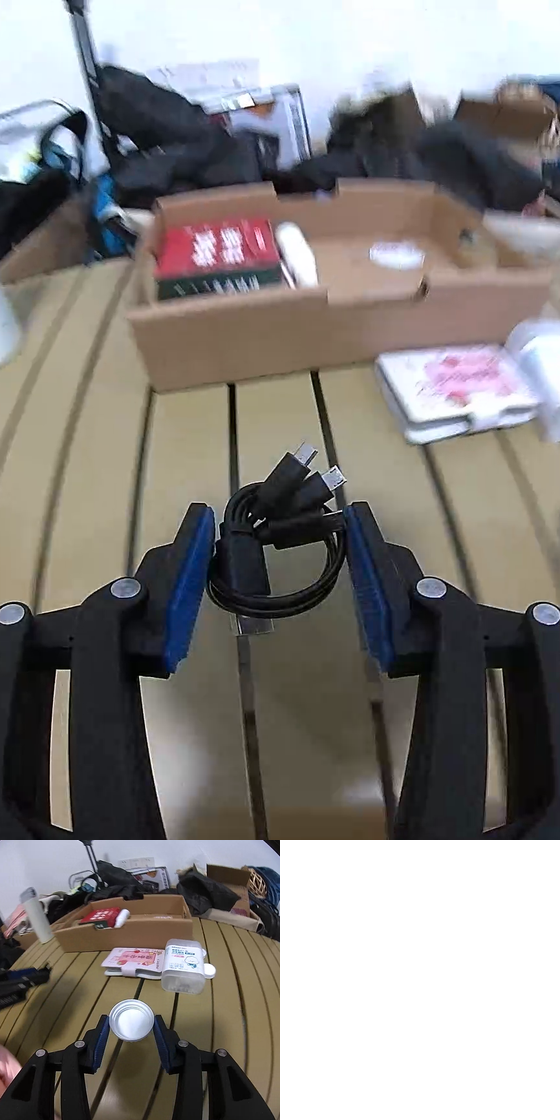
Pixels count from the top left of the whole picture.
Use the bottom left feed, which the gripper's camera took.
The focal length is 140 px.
Prompt: Which is farther out, the small white cap @ 209,970 or the round metal lid @ 131,1020?
Response: the small white cap

Prompt: How much jaw opening does the round metal lid @ 131,1020 require? Round it.
Response: 4 cm

Prompt: What is the distance between the camera and the pink case @ 133,962? Round it.
Response: 22 cm

